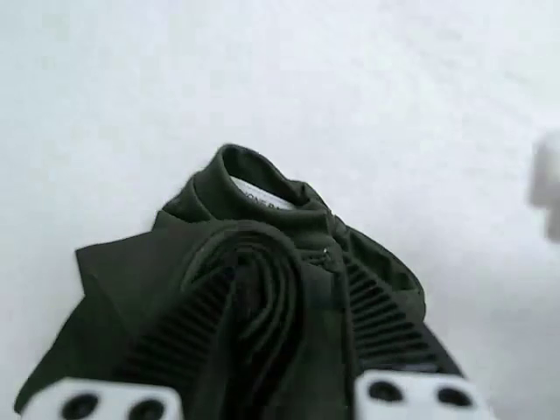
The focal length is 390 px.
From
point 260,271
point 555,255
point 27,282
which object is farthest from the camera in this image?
point 27,282

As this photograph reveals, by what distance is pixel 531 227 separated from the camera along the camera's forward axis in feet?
0.602

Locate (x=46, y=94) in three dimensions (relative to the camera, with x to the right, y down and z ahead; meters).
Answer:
(-0.131, -0.064, 0.223)

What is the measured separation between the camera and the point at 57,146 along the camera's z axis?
0.221 meters

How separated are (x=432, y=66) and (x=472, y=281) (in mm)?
104

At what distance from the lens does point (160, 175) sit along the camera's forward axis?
0.212m

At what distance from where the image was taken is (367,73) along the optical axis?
19.6 centimetres

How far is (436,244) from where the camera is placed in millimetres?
190

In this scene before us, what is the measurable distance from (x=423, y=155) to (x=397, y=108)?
1.04 inches

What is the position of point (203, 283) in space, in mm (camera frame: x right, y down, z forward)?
(-21, 21, 110)

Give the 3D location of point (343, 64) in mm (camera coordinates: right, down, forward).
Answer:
(32, -72, 198)

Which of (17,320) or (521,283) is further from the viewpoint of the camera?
(17,320)

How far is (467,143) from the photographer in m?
0.188

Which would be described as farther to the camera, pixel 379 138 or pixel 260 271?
pixel 379 138

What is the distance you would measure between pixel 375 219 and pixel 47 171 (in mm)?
181

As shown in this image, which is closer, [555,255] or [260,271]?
[260,271]

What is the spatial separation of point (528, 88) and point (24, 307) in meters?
0.284

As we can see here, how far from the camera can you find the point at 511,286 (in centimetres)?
18.4

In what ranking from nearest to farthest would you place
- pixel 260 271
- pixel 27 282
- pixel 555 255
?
pixel 260 271 < pixel 555 255 < pixel 27 282

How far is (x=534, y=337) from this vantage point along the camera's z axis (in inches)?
7.18

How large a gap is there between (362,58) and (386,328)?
146mm

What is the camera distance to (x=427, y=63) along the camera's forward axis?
0.192 m

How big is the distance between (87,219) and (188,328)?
0.492 ft
